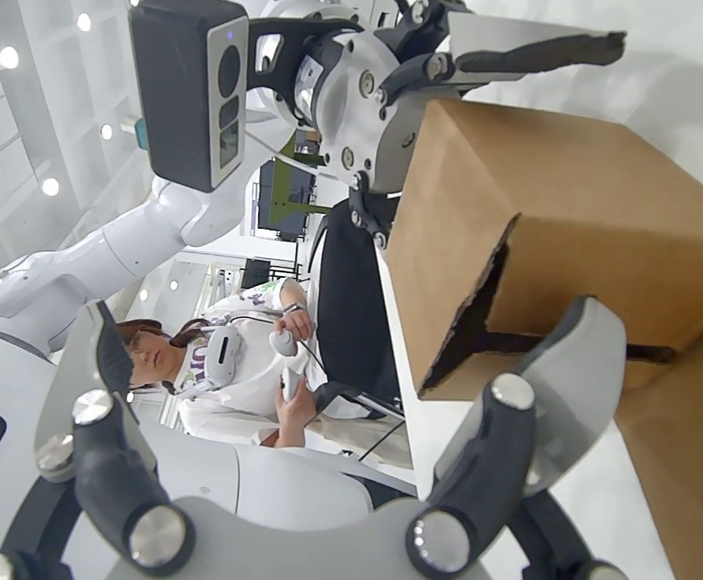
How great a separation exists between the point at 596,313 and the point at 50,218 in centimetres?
601.5

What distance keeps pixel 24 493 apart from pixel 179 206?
0.351m

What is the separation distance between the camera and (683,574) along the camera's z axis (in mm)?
115

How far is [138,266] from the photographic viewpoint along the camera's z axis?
489mm

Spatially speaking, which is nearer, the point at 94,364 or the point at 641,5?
the point at 94,364

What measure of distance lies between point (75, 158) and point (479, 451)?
6236mm

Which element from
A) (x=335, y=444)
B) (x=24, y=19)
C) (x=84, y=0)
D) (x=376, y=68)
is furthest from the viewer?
(x=84, y=0)

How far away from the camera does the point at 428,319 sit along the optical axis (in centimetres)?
13.2

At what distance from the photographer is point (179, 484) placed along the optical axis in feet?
1.332

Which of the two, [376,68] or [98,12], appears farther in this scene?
[98,12]

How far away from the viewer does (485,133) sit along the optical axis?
121 mm

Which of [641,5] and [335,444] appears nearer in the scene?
[641,5]

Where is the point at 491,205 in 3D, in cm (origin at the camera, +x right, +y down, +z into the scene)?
(3.7, -2.3, 10.1)

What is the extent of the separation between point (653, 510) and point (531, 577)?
83 millimetres

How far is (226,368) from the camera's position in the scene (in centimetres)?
95.0

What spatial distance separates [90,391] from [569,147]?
154 millimetres

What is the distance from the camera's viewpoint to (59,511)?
0.223 feet

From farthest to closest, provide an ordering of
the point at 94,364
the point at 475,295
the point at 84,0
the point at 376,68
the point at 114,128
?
the point at 114,128
the point at 84,0
the point at 376,68
the point at 475,295
the point at 94,364

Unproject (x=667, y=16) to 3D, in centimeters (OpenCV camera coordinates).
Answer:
(11.5, -9.8, 12.8)

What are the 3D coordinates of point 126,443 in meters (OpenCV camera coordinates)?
(-0.045, 0.031, 0.072)

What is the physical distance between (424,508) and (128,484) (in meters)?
0.052

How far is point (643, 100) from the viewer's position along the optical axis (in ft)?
0.461

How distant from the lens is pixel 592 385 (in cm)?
8.2
